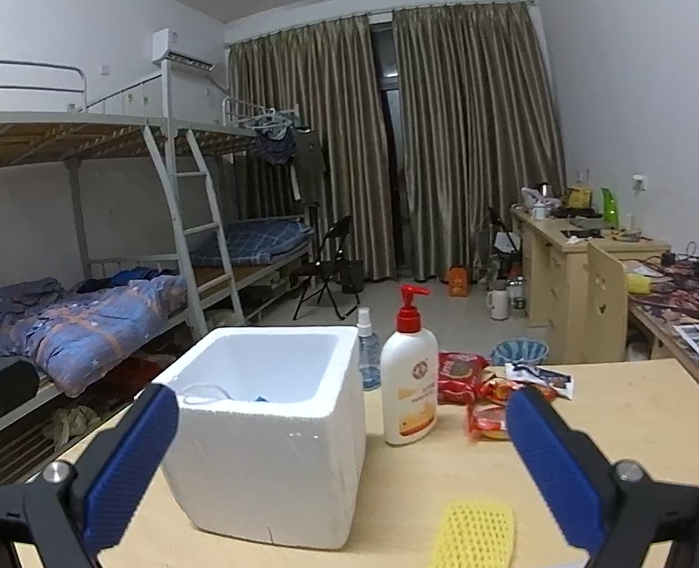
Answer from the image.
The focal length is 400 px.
1. Which one's nearer, the spot at (299, 312) or the spot at (254, 112)?
spot at (299, 312)
2. I'd like to know the distance between the spot at (83, 480) and the spot at (477, 8). Use cm. Number only.
420
3. Can you tell how far the spot at (83, 480) is from the camera (cm)? Number only.
6
